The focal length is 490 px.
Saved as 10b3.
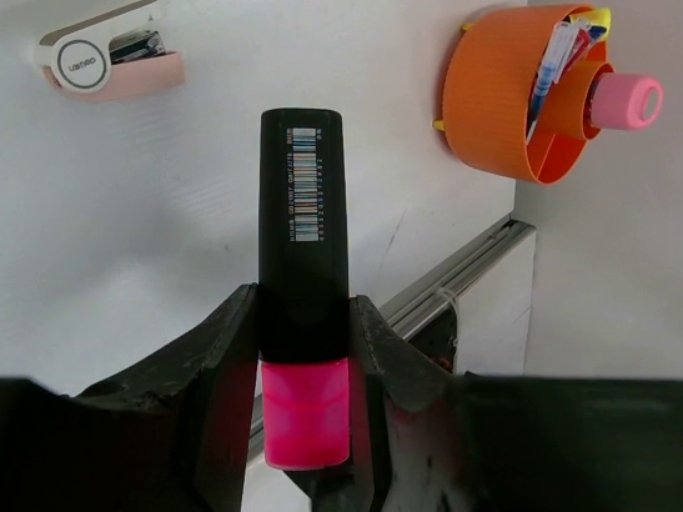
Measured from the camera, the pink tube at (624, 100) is 36.9 cm away.
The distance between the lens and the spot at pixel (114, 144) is 25.8 cm.
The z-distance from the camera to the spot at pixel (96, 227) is 26.5 cm.
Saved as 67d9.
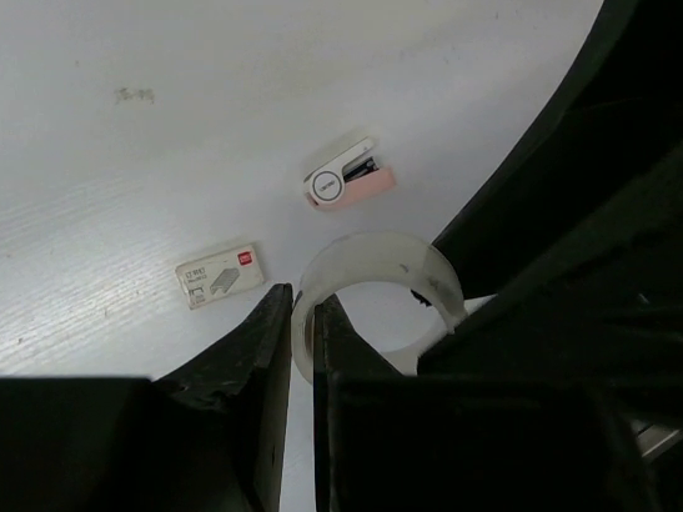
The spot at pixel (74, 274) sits 32.1 cm from the camera.
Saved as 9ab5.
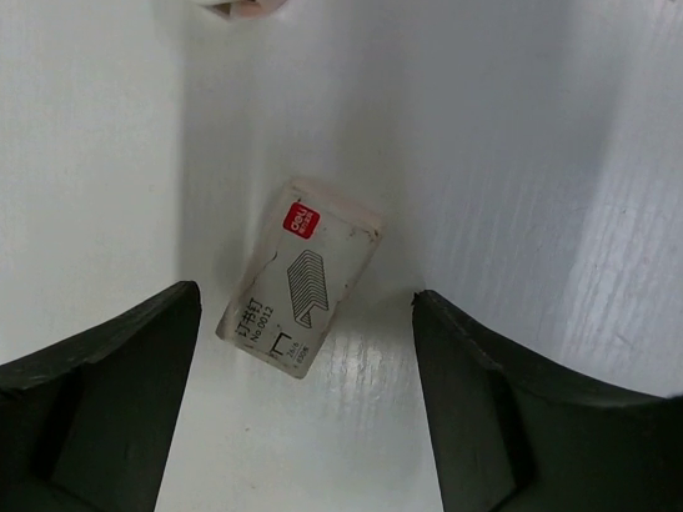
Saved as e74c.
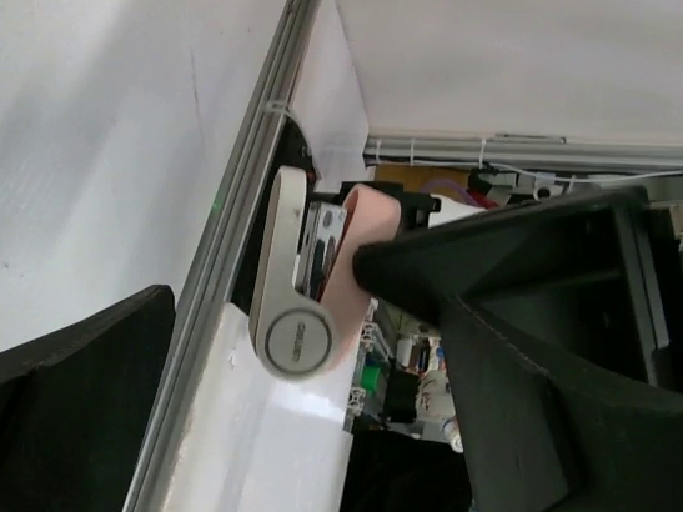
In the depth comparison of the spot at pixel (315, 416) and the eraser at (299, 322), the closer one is the eraser at (299, 322).
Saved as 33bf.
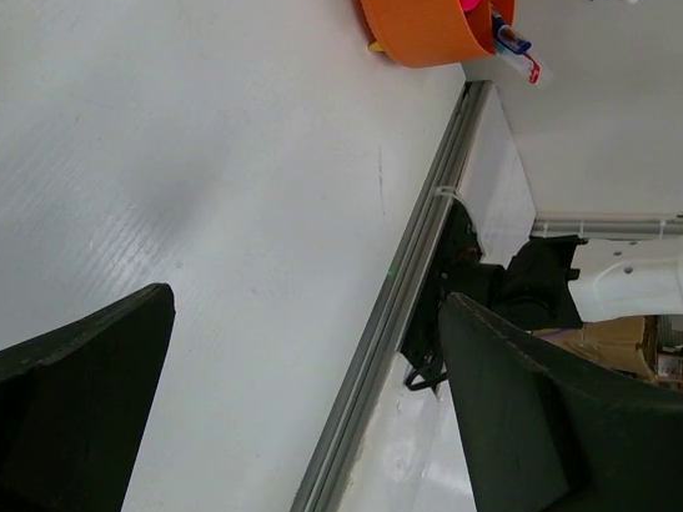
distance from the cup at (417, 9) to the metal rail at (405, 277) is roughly 25.2 cm
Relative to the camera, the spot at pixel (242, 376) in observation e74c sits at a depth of 45.1 cm.
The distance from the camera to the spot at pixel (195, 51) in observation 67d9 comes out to 34.4 cm.
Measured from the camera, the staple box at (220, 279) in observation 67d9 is 33.4 cm away.
